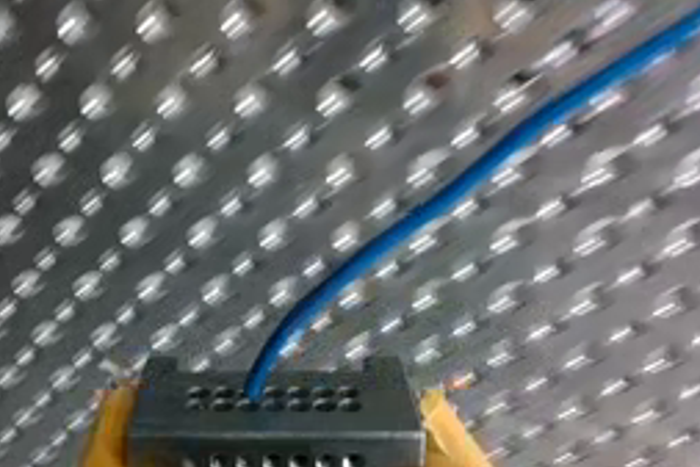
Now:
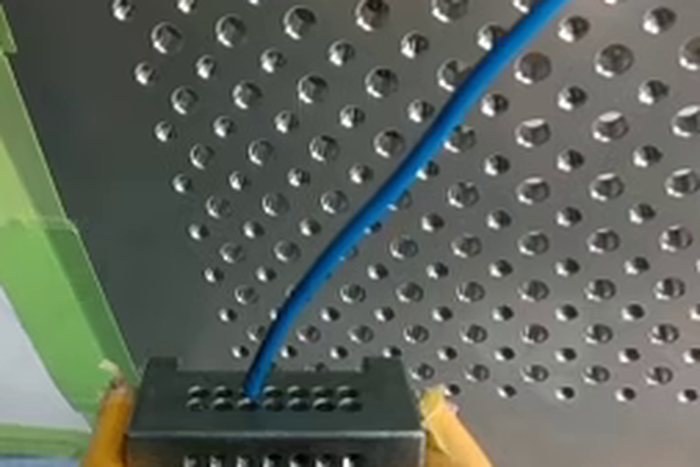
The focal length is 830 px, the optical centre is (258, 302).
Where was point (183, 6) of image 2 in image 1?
out of view
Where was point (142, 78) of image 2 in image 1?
out of view
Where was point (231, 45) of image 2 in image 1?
out of view
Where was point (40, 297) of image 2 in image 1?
out of view
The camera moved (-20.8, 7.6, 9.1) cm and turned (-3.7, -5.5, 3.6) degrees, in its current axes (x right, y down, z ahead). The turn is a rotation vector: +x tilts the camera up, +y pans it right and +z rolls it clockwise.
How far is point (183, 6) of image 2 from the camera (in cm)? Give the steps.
Match in image 1: out of view, so can't triangulate
Depth by eye ≈ 23.9 cm
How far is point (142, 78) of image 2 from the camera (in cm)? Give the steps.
Match in image 1: out of view, so can't triangulate
Depth by eye ≈ 25.9 cm
